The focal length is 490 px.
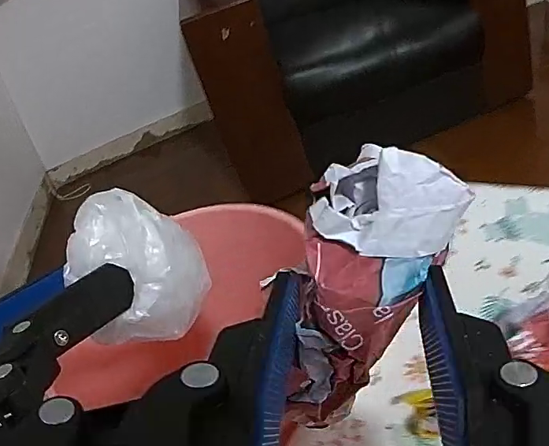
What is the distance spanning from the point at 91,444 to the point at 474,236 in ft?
1.005

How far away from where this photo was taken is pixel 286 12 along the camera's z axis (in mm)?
1404

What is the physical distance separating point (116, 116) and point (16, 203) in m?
0.542

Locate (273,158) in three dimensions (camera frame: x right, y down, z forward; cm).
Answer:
(-0.3, -16.1, 121.9)

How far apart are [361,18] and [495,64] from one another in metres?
0.398

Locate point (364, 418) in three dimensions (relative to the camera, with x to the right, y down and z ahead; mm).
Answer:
(47, 112, 257)

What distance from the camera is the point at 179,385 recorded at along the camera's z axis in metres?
0.081

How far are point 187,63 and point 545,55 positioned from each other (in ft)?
4.426

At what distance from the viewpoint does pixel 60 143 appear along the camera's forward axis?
6.083ft

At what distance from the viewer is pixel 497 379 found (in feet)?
0.243

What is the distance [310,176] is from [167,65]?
0.861 meters

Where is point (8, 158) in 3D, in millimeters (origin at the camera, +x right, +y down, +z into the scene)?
(-994, -199, 1591)

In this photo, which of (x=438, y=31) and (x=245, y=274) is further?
(x=438, y=31)

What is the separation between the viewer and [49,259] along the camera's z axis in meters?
1.494

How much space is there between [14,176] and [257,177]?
999 mm

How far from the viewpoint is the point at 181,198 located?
1.513 meters

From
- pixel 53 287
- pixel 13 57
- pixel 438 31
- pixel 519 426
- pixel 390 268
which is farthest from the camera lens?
pixel 13 57

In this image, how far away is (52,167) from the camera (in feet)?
6.236

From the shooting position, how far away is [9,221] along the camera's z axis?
1494mm

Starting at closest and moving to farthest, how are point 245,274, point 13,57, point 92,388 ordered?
point 92,388
point 245,274
point 13,57

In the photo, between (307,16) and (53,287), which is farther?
(307,16)

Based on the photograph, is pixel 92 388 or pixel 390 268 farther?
pixel 92 388

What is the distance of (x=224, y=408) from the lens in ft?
0.262
